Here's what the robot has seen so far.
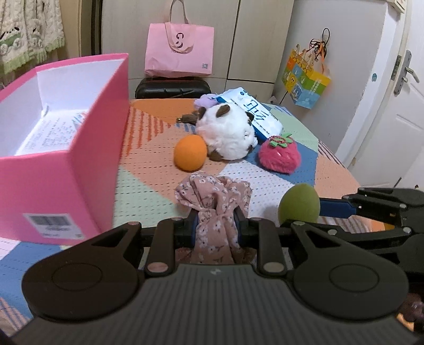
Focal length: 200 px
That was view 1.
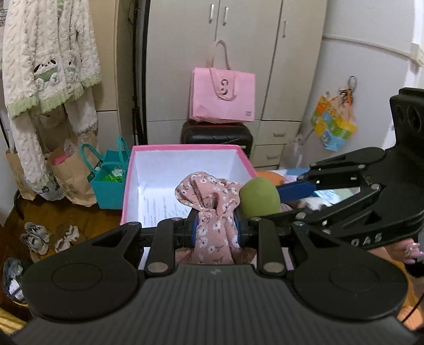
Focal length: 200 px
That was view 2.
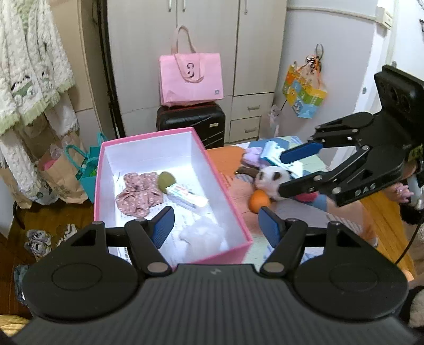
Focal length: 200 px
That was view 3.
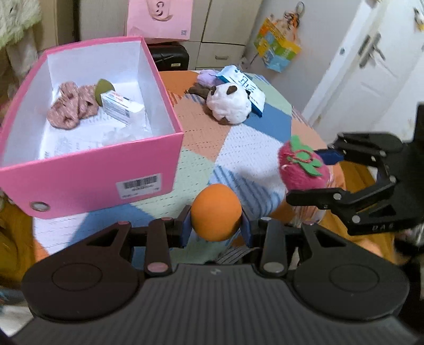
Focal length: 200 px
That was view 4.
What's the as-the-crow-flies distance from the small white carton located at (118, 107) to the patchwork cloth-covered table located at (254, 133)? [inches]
9.8 in

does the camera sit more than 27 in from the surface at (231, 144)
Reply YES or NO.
NO

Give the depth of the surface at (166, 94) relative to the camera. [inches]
8.0 in

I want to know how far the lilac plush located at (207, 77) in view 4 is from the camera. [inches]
15.7 in

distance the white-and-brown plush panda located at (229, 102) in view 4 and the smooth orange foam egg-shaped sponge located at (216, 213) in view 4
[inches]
9.4 in

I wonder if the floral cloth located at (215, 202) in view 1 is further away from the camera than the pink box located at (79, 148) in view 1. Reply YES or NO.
YES

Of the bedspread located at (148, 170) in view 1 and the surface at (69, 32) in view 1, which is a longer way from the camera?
the surface at (69, 32) in view 1

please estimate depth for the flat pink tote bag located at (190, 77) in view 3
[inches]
36.4 in

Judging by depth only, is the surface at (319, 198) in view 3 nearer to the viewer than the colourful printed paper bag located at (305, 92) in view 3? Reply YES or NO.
YES

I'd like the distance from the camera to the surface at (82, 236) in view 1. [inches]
5.2 in

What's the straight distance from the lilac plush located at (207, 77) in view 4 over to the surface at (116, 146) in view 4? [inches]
12.3 in

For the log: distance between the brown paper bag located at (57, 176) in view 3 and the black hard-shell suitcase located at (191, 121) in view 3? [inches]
30.5 in

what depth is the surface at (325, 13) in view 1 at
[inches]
26.0 in

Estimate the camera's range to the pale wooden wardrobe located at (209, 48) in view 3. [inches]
37.8 in

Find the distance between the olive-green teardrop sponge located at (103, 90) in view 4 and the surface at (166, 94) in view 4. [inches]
6.8 in

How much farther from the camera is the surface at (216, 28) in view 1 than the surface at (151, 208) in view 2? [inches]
19.7 in

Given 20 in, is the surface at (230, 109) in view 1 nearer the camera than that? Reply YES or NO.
YES

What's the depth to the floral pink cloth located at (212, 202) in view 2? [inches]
5.5 in

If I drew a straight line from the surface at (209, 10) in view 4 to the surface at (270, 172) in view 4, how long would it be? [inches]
41.6 in

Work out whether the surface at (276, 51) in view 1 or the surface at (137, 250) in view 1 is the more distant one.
the surface at (276, 51) in view 1

